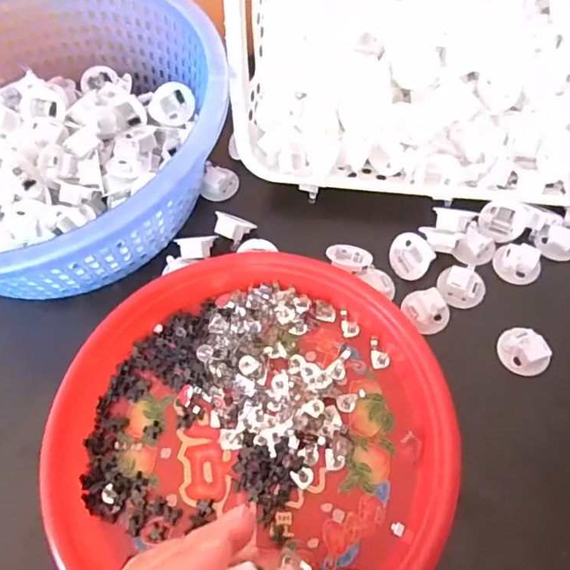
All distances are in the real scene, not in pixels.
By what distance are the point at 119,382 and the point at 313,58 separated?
27.3 centimetres

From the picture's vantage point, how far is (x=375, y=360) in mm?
352

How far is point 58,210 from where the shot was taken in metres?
0.38

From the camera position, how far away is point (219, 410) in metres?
0.34

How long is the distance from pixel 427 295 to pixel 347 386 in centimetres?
8.5

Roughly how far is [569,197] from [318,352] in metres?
0.21

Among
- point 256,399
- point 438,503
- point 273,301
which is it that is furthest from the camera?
point 273,301

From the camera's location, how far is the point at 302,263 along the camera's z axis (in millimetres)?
376

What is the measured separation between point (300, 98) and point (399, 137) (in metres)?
0.08

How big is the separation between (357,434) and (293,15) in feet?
0.99

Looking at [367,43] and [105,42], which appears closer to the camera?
[367,43]

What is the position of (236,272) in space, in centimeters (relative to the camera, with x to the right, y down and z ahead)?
(-3.5, -0.9, 38.0)

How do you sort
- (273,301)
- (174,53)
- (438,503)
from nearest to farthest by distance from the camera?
1. (438,503)
2. (273,301)
3. (174,53)

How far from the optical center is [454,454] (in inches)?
11.67

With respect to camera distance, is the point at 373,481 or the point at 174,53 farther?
the point at 174,53

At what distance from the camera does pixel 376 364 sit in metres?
0.35

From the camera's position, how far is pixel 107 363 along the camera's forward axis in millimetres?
353

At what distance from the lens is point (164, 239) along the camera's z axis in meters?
0.38

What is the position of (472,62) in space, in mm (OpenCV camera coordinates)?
(135, -160, 376)

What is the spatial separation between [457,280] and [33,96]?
35.8cm

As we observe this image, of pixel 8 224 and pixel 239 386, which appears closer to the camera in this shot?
pixel 239 386

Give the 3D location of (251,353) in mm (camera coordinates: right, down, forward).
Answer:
(-23, 46, 353)

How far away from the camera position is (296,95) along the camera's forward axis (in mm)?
394
